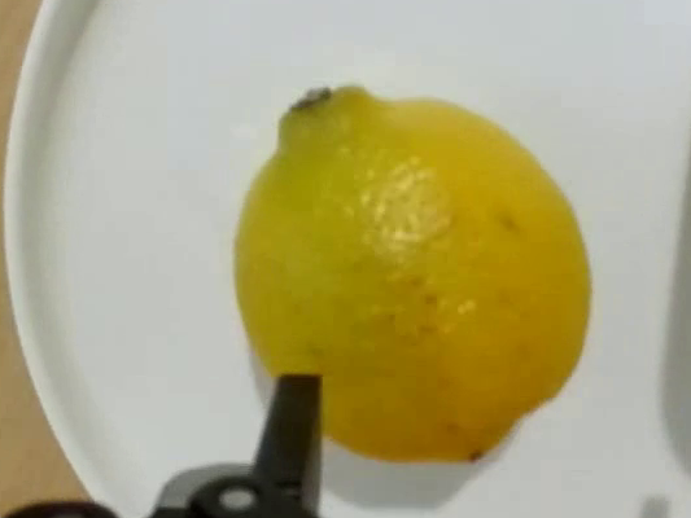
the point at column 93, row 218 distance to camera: 23.2 cm.
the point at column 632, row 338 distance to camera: 25.2 cm.
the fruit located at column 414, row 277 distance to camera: 16.8 cm.
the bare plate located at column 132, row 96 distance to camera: 22.4 cm.
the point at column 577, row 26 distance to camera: 22.4 cm.
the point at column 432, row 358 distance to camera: 17.0 cm.
